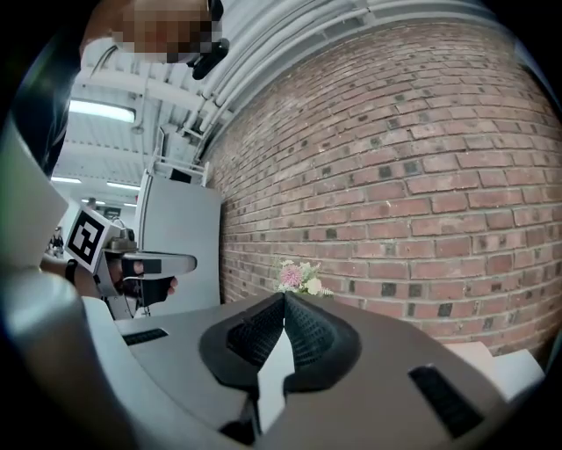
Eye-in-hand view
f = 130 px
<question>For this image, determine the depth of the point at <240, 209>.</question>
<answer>89.6 cm</answer>
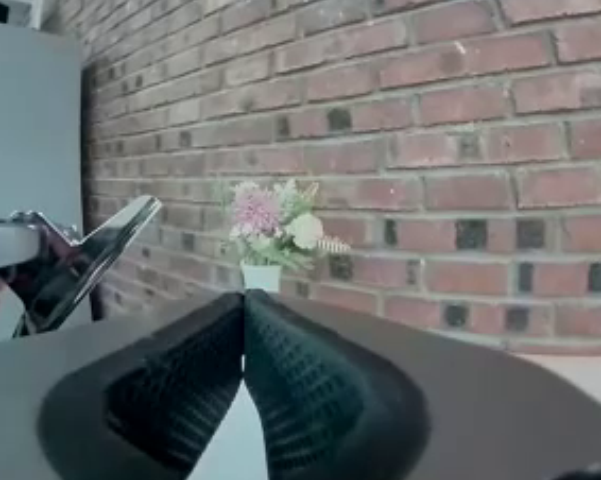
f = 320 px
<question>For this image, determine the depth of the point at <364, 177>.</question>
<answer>50.2 cm</answer>
